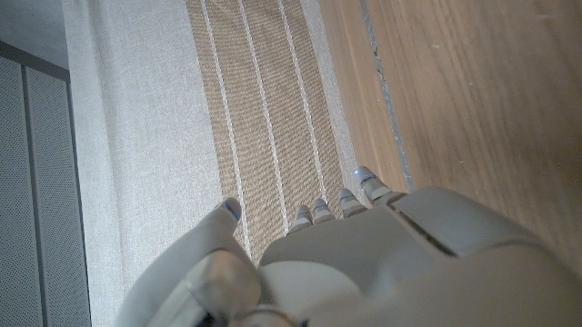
Less than 290 millimeters between the lens and the spot at pixel (114, 295)?
No.
Which is at a greater distance from the camera, the spot at pixel (405, 101) or the spot at pixel (204, 69)?
The spot at pixel (204, 69).
Which of these two is further from the camera: the spot at pixel (413, 177), the spot at pixel (114, 15)?
The spot at pixel (114, 15).
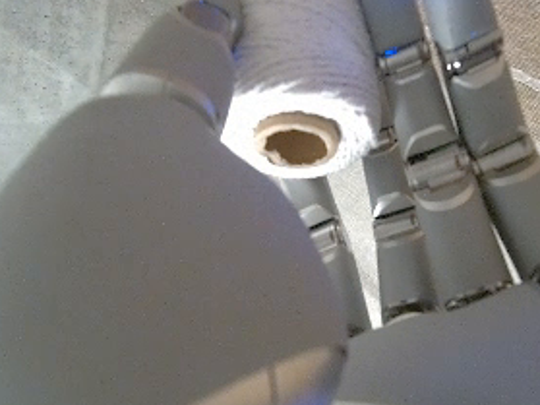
Less than 2000 millimeters between the lens and the spot at pixel (12, 138)?
Yes.
Which is at a greater distance from the camera, the spot at pixel (506, 43) or the spot at pixel (529, 171)?
The spot at pixel (506, 43).
Which of these two is further from the camera: the spot at pixel (289, 140), the spot at pixel (157, 53)?
The spot at pixel (289, 140).
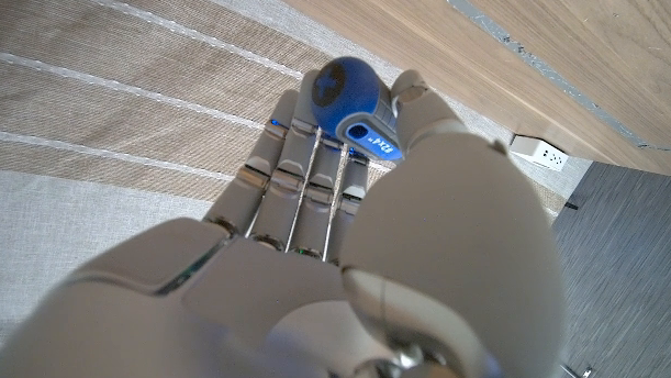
Less than 860 millimeters between the lens and the spot at pixel (100, 226)?
Yes.
Which is at a greater distance from the camera, the spot at pixel (533, 96) or the spot at pixel (554, 195)?
The spot at pixel (554, 195).
Which of these two is further from the camera: the spot at pixel (500, 63), the spot at pixel (365, 111)?
The spot at pixel (500, 63).
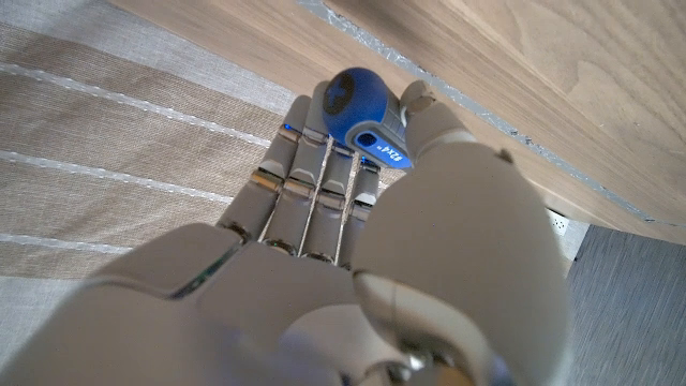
Less than 790 millimeters between the lens and the spot at pixel (142, 145)?
Yes.
Which is at a greater distance from the camera, the spot at pixel (525, 67) or the spot at pixel (562, 117)?
The spot at pixel (562, 117).
Which of these two is further from the camera: the spot at pixel (175, 48), the spot at pixel (323, 34)?
The spot at pixel (175, 48).
